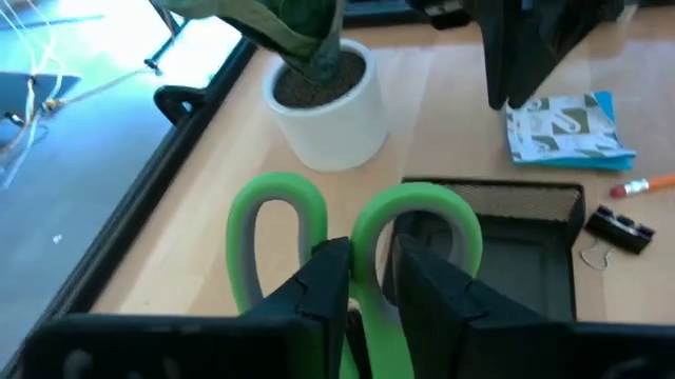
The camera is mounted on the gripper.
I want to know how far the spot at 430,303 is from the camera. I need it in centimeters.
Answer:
7.4 centimeters
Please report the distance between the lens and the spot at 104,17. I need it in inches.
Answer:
128.0 inches
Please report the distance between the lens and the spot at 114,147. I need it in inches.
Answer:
78.8 inches
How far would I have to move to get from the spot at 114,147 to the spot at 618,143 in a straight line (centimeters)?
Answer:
234.3 centimeters
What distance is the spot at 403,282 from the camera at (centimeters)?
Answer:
9.3 centimeters
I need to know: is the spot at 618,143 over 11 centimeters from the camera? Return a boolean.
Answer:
true
